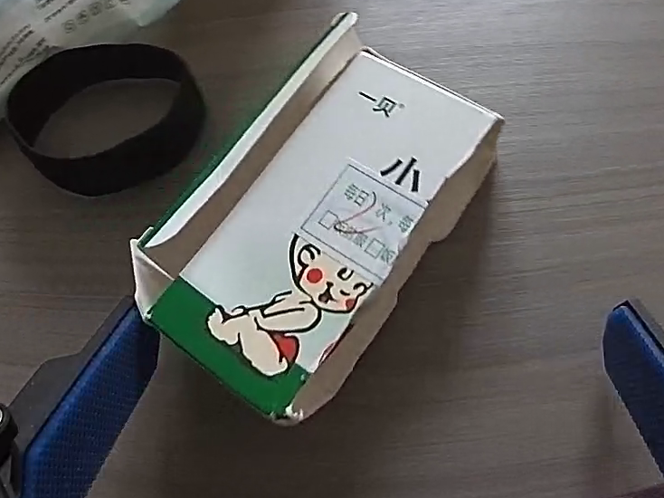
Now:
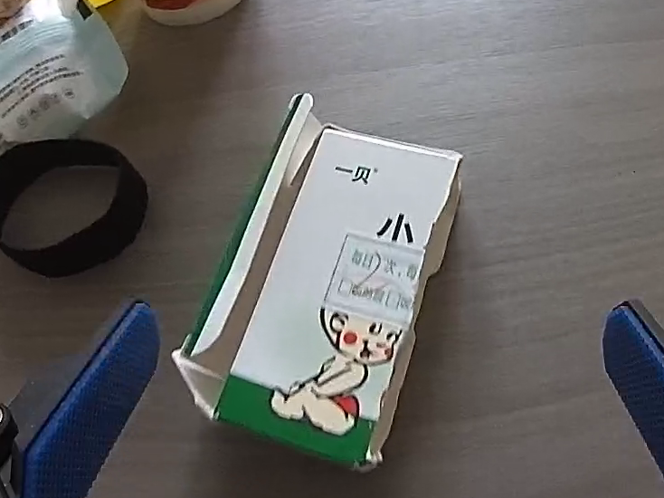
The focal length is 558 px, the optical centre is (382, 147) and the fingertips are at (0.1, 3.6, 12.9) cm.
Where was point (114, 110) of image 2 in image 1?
[172, 20]
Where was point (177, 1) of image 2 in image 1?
out of view
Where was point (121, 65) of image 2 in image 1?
out of view
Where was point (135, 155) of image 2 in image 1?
[194, 67]
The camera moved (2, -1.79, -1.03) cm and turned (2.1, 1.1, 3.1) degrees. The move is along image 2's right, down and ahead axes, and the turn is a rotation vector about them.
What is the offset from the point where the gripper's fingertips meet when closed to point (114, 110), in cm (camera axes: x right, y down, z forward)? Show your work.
Match in image 1: (172, 20)
Lens distortion: too large to triangulate
Estimated depth ≈ 19.0 cm
Right of the camera ≈ -10.0 cm
Down from the camera ≈ -1.4 cm
From the fingertips = (right, down, depth) - fingertips = (-10.0, -1.4, 19.0) - (0.1, 3.6, 12.9) = (-10.1, -5.0, 6.1) cm
Between the fingers? no
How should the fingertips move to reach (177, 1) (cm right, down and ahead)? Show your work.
Match in image 1: out of view, so can't triangulate
Estimated depth ≈ 20.0 cm
Right of the camera ≈ -7.9 cm
Down from the camera ≈ -5.7 cm
From the fingertips = (right, down, depth) - fingertips = (-7.9, -5.7, 20.0) - (0.1, 3.6, 12.9) = (-8.0, -9.3, 7.1) cm
Between the fingers? no
